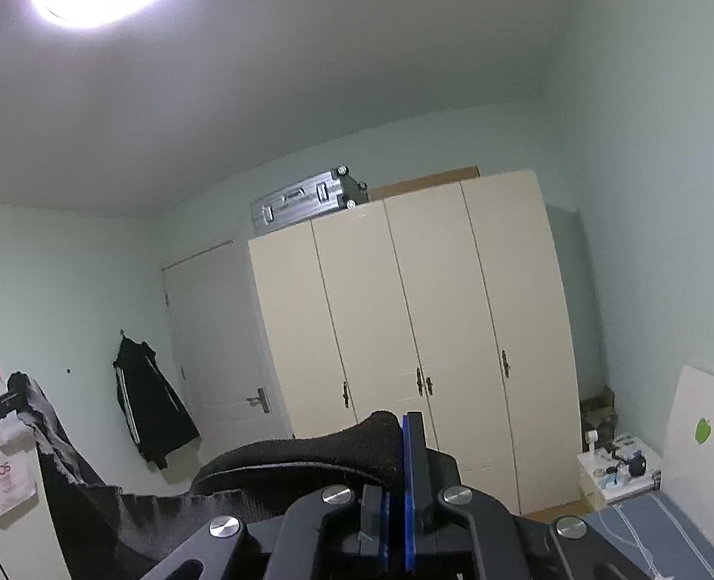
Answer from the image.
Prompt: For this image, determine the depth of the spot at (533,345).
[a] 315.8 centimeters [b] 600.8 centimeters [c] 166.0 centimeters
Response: c

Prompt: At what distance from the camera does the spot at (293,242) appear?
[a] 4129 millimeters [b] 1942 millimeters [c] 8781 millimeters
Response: b

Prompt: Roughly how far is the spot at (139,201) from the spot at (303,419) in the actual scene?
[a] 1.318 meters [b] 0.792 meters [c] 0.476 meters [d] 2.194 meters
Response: d

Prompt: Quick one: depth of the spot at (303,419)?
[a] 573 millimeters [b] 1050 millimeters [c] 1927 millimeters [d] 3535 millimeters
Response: c

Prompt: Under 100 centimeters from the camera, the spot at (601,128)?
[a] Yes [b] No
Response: b

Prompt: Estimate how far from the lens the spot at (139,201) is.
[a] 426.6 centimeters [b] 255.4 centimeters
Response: b

